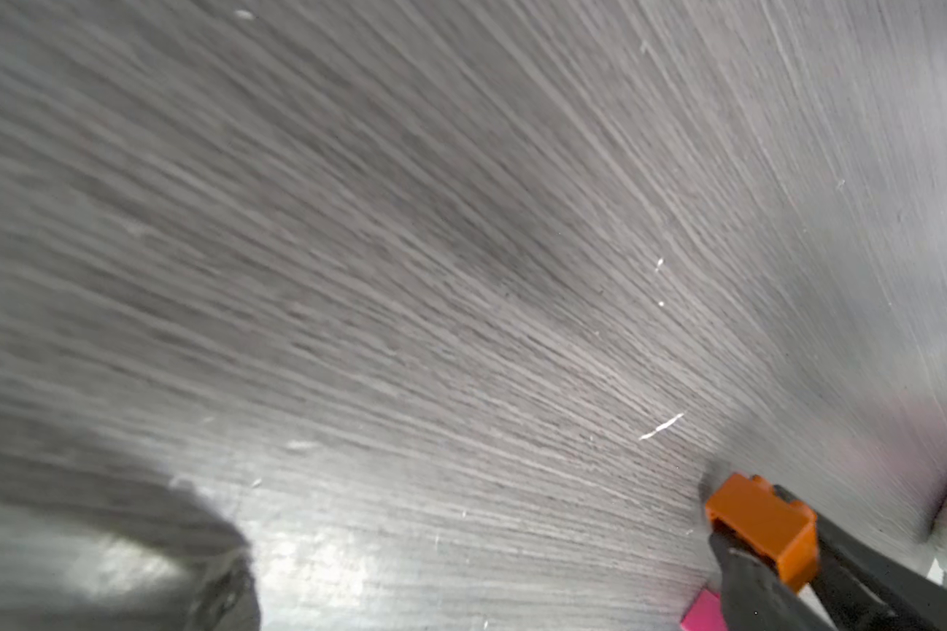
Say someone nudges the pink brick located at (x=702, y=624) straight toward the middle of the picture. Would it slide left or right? left
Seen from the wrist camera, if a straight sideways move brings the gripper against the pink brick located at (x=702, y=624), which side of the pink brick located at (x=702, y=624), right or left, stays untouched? right
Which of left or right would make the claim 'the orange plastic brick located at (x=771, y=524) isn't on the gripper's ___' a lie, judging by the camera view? right
